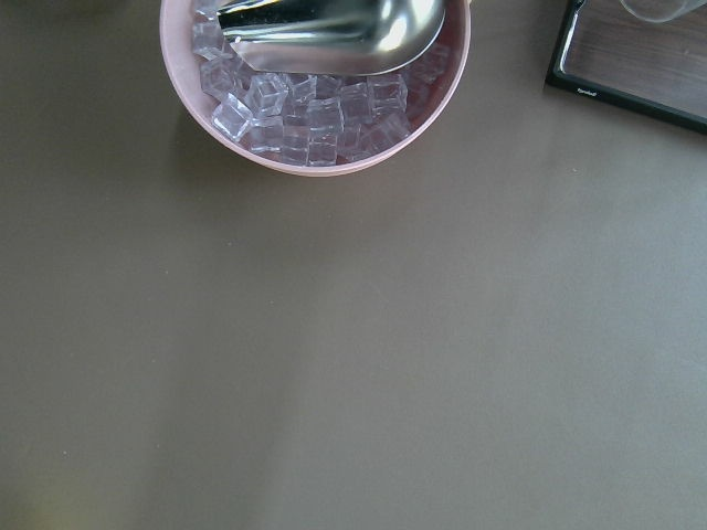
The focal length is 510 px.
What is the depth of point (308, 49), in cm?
34.0
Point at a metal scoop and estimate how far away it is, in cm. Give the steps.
Pixel: (333, 21)
Endpoints: (227, 38), (435, 38)
Size in the image = 435 - 227 = 208 px
Real size ≈ 14.1 cm
Depth = focal length × real size / size in the image = 510 × 14.1 / 208 = 34.6 cm
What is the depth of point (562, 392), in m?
0.399
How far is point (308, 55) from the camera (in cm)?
34.2
